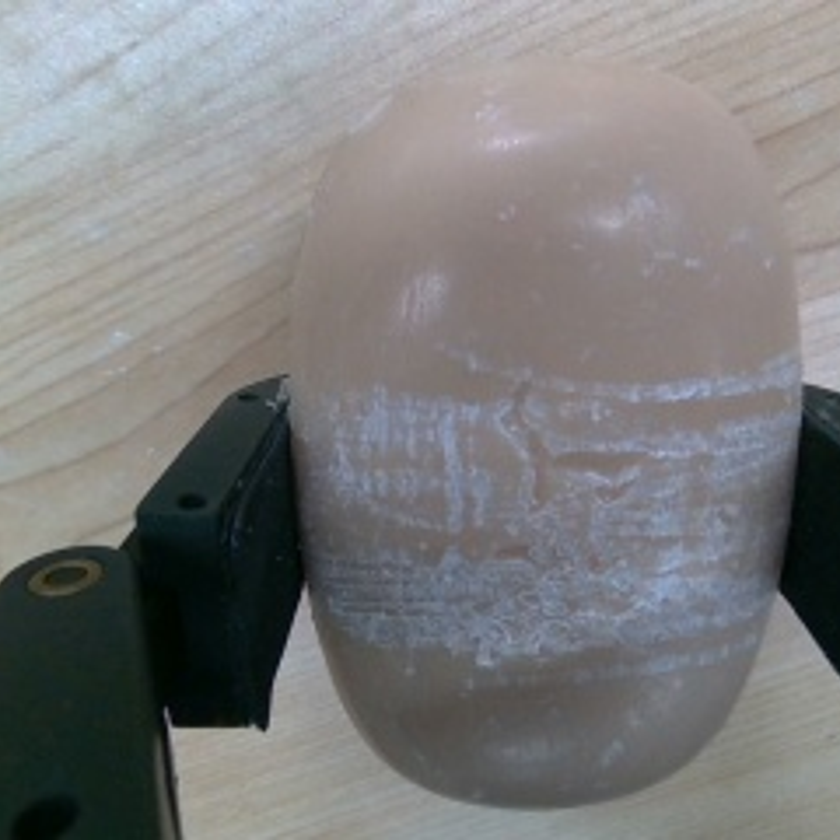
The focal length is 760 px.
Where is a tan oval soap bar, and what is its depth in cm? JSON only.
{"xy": [544, 376], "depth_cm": 6.6}
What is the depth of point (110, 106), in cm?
10.4
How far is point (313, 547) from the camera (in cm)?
7.7
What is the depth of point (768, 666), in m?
0.14
